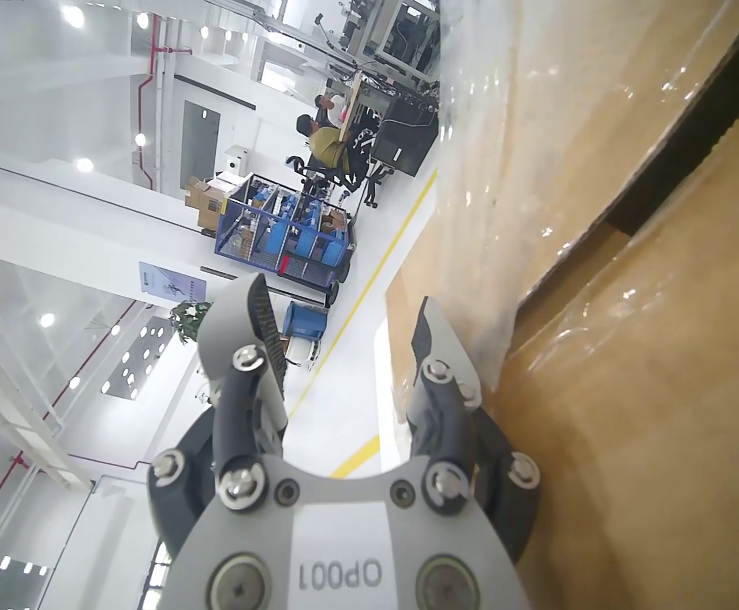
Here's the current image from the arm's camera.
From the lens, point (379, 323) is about eight feet away.
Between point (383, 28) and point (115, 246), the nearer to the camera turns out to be point (383, 28).
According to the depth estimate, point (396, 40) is nine feet from the camera.
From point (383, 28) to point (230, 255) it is nine feet.
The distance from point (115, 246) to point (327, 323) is nine feet.
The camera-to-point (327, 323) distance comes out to thirteen feet.
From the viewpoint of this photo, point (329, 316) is thirteen feet away.
